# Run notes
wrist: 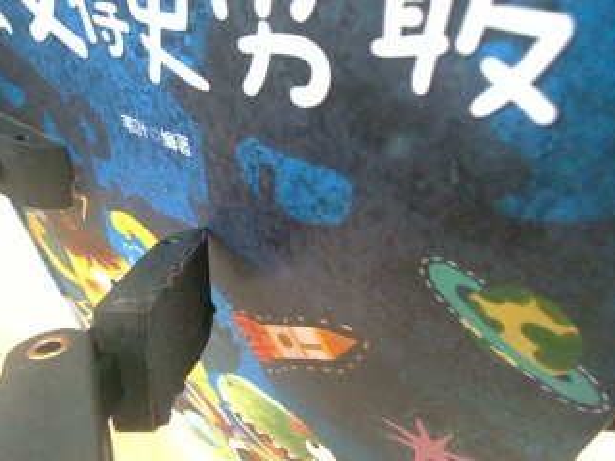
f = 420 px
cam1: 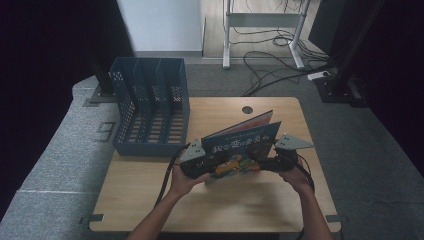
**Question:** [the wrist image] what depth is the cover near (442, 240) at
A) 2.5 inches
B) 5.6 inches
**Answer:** A

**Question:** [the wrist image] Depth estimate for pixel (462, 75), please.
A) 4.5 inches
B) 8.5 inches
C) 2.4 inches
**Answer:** C

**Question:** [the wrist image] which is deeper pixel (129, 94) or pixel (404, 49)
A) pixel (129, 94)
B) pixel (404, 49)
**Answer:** A

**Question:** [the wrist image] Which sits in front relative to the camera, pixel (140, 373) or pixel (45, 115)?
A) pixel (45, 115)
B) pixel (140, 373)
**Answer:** B

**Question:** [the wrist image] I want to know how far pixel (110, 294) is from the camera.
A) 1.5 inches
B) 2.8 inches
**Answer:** B

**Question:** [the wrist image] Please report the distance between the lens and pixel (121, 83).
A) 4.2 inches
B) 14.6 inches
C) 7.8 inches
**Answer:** A

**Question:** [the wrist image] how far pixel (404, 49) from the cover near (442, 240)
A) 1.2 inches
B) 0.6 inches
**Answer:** A

